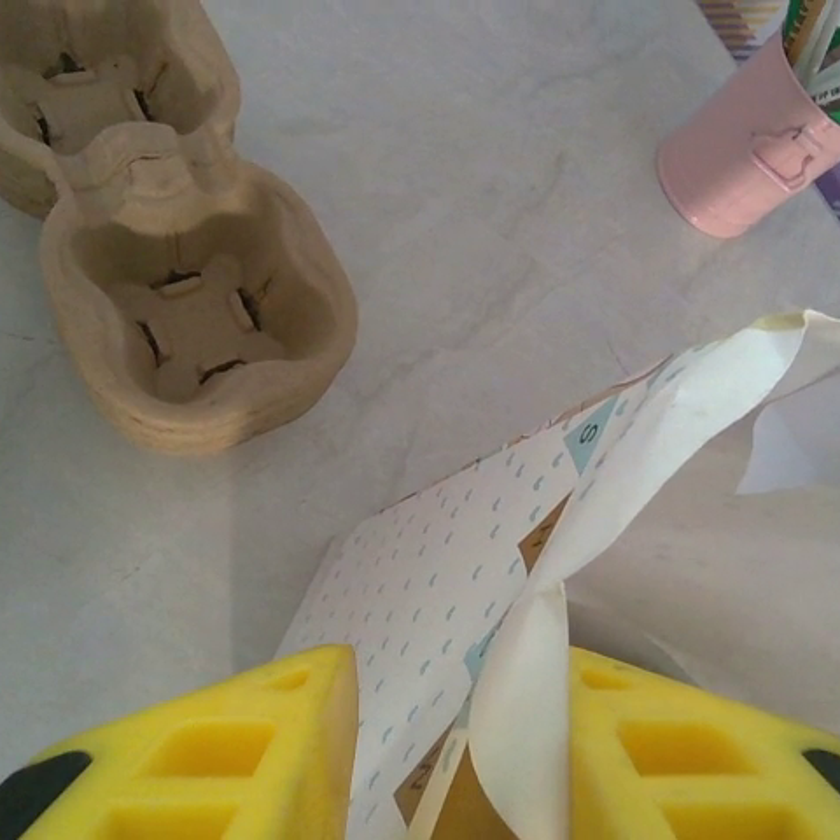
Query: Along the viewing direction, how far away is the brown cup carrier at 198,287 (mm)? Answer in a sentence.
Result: Measured from the camera, the brown cup carrier at 198,287 is 298 mm away.
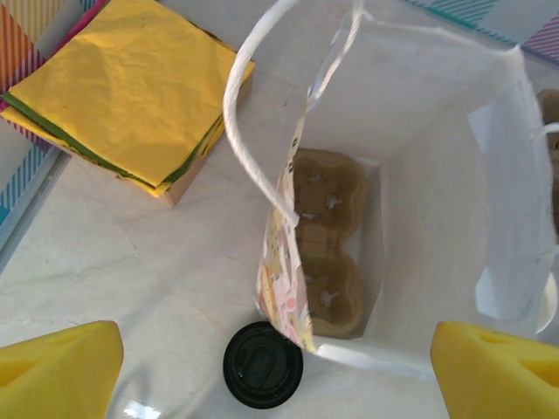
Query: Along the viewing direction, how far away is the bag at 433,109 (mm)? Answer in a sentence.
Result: Measured from the camera, the bag at 433,109 is 293 mm away.
